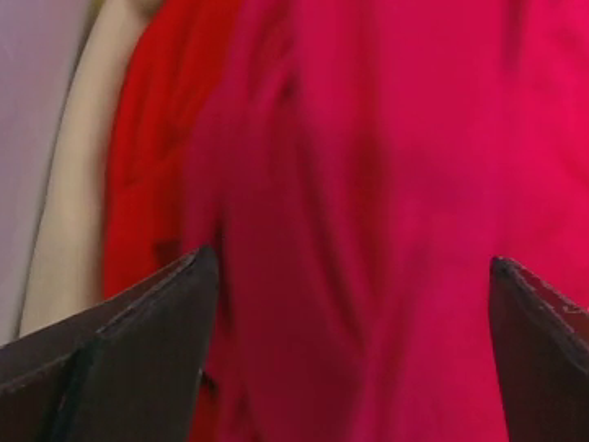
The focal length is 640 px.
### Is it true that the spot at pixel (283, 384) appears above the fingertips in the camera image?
No.

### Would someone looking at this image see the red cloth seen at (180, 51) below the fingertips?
No.

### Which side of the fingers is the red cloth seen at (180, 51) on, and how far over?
6.1 centimetres to the left, roughly.

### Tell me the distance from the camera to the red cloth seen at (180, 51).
The camera is 21.3 centimetres from the red cloth seen at (180, 51).

